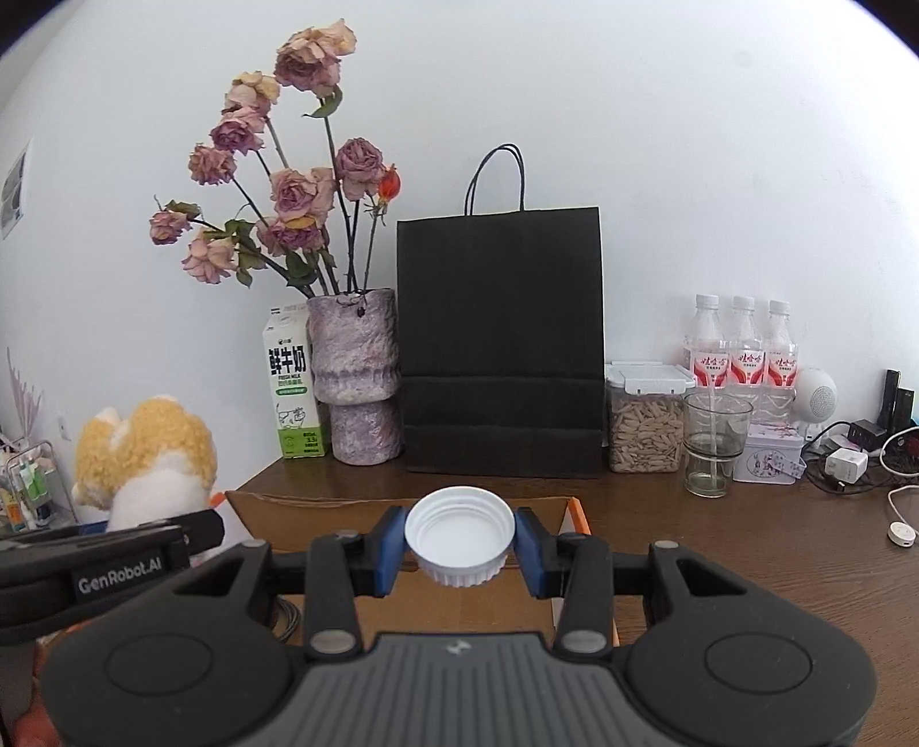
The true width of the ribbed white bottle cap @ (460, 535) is 31 mm.
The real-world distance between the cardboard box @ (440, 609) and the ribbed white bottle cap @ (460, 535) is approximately 226 mm.
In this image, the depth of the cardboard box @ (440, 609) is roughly 315 mm.
